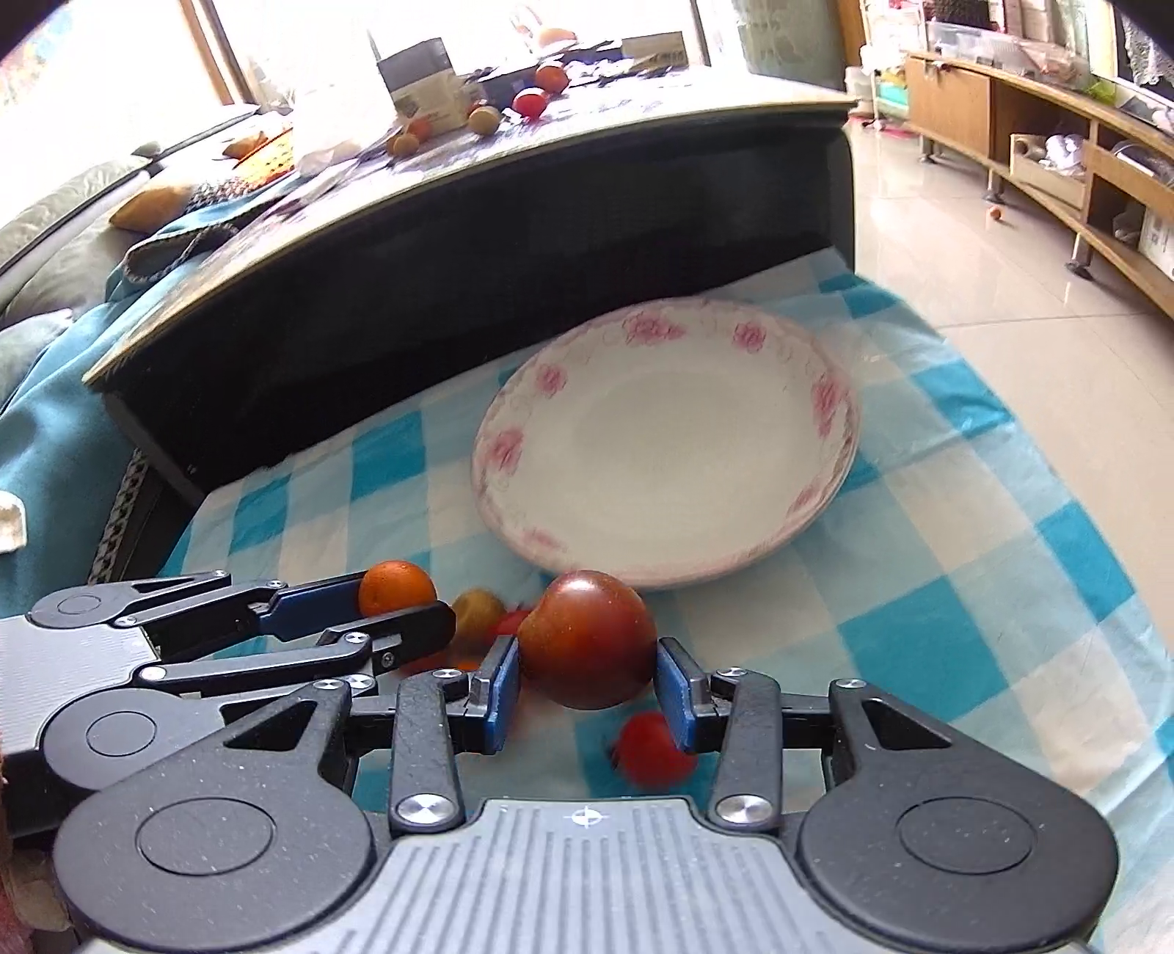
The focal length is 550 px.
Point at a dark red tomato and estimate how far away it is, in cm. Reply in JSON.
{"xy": [588, 638], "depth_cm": 12.7}
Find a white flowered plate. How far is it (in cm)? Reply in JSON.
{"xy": [829, 390], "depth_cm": 23.1}
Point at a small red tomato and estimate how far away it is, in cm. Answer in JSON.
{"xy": [649, 748], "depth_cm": 16.9}
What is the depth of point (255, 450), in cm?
40.4
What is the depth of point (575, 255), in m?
0.31
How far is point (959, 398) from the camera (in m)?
0.24
